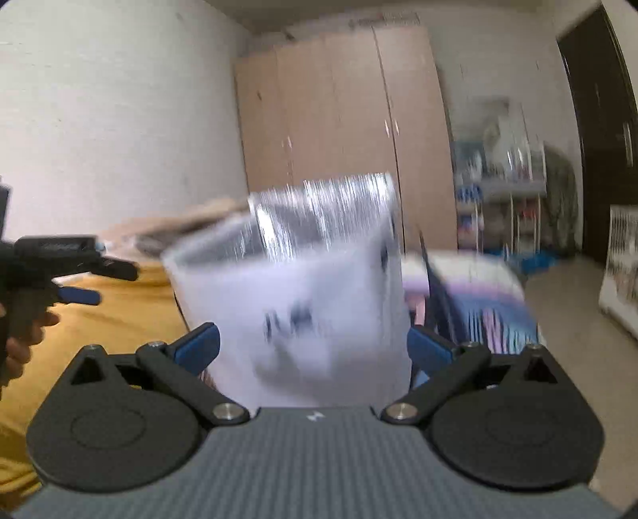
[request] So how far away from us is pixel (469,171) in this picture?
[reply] 2229 mm
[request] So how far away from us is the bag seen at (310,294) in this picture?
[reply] 257 mm
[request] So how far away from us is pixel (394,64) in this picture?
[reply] 1782 mm
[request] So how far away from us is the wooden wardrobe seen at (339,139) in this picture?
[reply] 2054 mm
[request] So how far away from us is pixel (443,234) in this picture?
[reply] 2046 mm
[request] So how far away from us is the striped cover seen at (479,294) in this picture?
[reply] 660 mm
